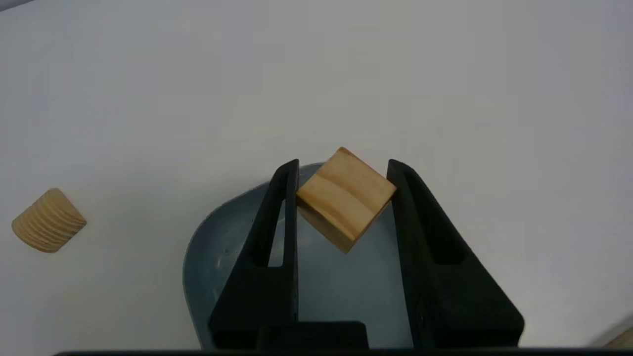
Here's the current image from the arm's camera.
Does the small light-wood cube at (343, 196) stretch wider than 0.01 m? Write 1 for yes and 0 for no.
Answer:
1
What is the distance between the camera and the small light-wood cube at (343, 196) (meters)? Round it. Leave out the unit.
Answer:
0.11
